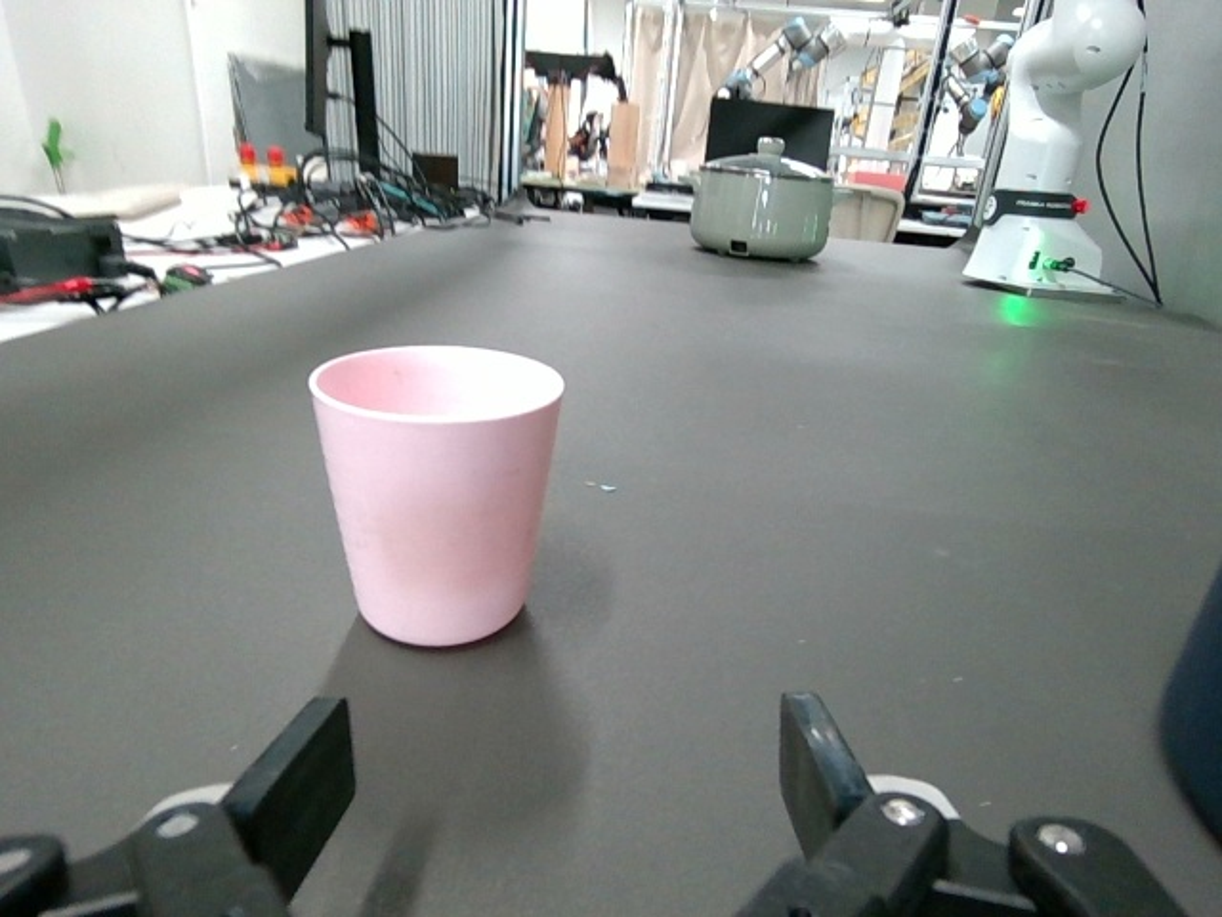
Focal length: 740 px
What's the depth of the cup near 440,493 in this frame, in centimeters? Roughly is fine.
21 cm.
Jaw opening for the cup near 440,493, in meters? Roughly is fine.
0.06 m.
